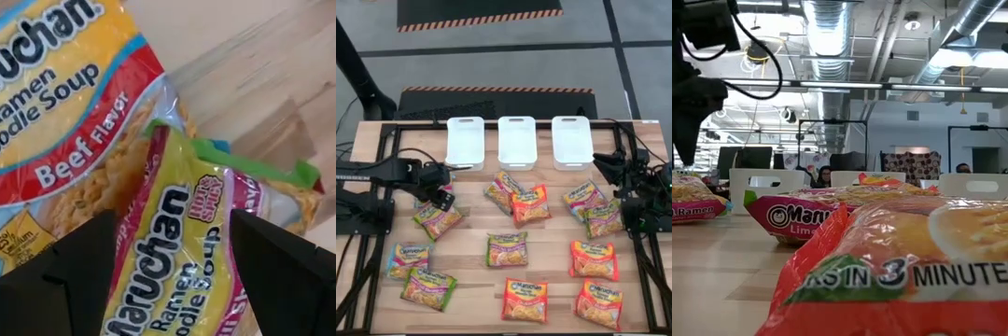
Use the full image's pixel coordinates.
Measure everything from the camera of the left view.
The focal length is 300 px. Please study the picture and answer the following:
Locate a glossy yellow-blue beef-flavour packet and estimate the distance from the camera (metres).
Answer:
[21, 121], 0.123 metres

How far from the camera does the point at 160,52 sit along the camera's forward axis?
0.534ft

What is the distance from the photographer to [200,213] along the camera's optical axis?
129 millimetres

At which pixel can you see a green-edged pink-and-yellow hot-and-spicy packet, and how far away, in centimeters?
[189, 233], 13.0 centimeters

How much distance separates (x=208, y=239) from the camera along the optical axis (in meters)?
0.132

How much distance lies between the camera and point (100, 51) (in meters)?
0.125

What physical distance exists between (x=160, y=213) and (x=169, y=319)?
0.167ft

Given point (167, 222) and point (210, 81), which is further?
point (210, 81)

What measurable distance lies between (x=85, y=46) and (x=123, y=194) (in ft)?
0.214

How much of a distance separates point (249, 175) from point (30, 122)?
0.326 ft

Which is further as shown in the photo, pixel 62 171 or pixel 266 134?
pixel 266 134

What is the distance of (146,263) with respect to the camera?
0.128 meters

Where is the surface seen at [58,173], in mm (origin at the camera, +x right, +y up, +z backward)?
(-48, -3, -128)

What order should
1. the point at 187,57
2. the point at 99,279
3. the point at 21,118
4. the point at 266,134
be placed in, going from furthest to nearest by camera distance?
the point at 266,134 > the point at 187,57 > the point at 21,118 > the point at 99,279

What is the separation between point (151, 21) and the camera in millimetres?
159

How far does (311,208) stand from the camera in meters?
0.155

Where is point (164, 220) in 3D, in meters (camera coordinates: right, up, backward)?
(-0.002, -0.022, -0.127)

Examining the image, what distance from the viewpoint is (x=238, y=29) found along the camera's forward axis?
0.171 m

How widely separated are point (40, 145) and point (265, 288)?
0.100 meters
